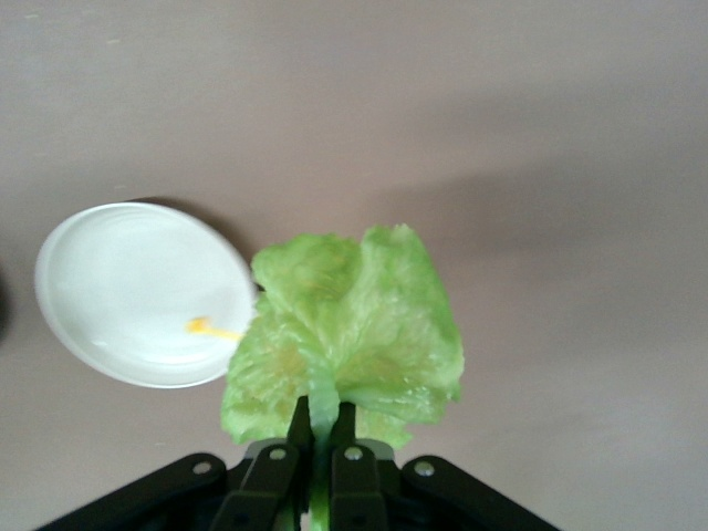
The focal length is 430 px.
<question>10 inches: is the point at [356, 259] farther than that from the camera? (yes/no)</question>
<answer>no</answer>
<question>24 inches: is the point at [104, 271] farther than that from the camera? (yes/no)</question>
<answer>no</answer>
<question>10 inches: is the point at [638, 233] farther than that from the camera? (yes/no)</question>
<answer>yes</answer>
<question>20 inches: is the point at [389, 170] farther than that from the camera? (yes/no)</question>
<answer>no</answer>
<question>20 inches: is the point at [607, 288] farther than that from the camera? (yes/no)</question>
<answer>no</answer>
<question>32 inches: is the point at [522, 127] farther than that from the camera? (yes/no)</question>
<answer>no</answer>
